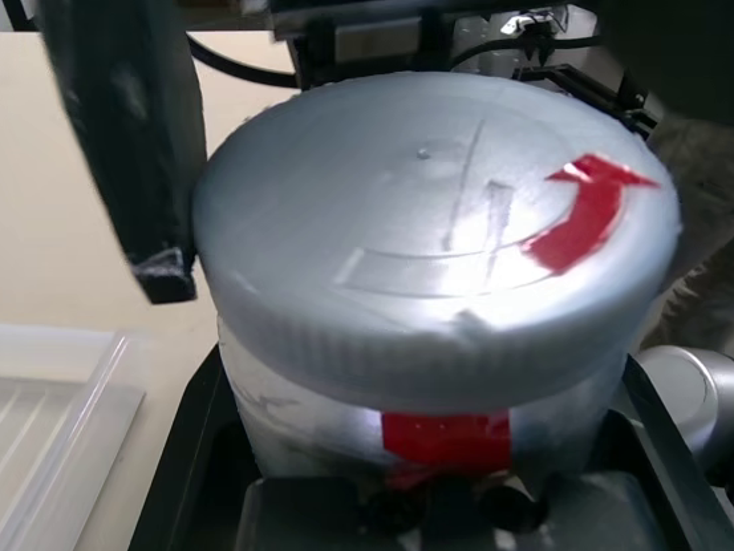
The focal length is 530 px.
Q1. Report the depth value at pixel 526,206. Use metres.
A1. About 0.061 m.

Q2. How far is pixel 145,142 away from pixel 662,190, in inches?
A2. About 2.5 in.

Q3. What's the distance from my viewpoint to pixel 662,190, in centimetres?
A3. About 6.3 cm.

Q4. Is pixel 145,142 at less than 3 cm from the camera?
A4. No.

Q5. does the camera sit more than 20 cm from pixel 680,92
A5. No.

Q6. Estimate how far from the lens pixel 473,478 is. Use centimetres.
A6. About 6.4 cm.

